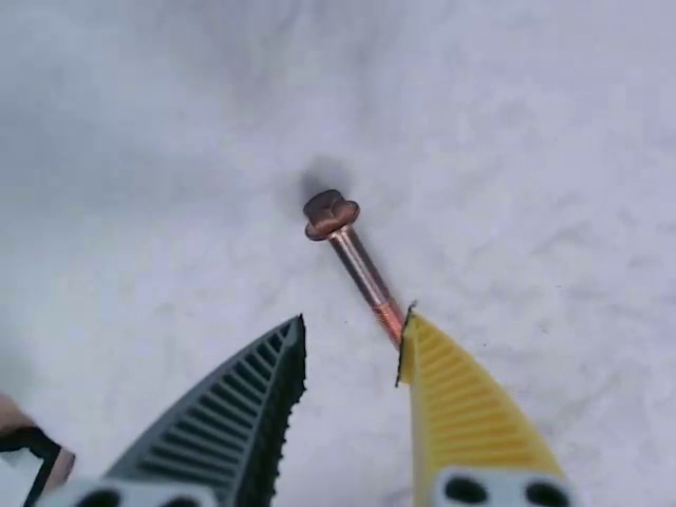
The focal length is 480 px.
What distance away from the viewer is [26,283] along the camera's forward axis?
17.2 centimetres

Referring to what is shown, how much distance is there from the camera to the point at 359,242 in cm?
18.1

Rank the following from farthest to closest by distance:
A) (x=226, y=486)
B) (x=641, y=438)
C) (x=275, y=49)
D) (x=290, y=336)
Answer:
(x=641, y=438) > (x=275, y=49) > (x=290, y=336) > (x=226, y=486)

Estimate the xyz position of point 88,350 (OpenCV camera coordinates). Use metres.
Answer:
(-0.096, 0.036, 0.183)

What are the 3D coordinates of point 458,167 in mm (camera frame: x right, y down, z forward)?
(45, -33, 180)

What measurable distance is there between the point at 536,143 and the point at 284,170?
9.7 centimetres

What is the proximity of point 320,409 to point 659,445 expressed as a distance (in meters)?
0.182

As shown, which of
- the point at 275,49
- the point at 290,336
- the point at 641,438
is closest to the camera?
the point at 290,336

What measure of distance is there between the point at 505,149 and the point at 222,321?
0.128m

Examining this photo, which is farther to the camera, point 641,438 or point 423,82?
point 641,438

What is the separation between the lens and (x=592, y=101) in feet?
0.602

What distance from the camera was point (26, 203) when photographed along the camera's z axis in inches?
6.41

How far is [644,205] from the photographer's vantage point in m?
0.201

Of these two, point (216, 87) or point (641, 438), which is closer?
point (216, 87)

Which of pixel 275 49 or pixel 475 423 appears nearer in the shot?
pixel 475 423

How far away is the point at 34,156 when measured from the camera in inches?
6.20

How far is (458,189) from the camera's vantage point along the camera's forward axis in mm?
183

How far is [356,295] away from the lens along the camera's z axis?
0.192 m

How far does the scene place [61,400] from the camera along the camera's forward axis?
0.189 meters

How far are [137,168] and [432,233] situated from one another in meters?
0.110

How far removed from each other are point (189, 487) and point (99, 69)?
0.438 feet

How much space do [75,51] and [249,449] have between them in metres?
0.135

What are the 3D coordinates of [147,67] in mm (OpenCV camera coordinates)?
(-62, -60, 154)
